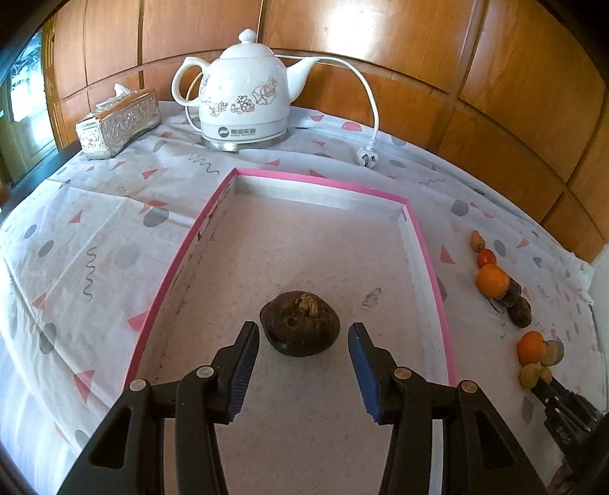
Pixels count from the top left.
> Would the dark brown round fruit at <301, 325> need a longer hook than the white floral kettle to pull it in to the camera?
no
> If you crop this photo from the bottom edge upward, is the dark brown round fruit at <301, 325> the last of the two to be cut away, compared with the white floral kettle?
no
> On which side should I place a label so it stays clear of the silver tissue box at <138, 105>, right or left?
right
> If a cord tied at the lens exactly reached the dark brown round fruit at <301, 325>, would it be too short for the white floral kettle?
yes
